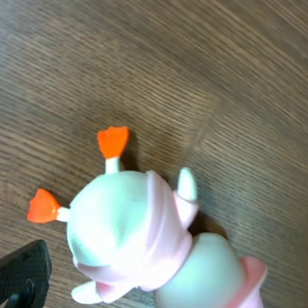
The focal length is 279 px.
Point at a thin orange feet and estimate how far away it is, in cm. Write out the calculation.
Location: (113, 141)
Endpoints: (98, 143), (127, 143)
Apparent size = 127 - 98 = 29 px
Real size ≈ 1.5 cm
Distance = focal length × real size / apparent size = 279 × 1.5 / 29 = 14.4 cm
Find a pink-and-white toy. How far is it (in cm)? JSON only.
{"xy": [134, 235], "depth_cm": 11.0}
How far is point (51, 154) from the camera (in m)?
0.138
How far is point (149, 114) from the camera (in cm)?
14.9
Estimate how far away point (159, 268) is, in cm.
12.1
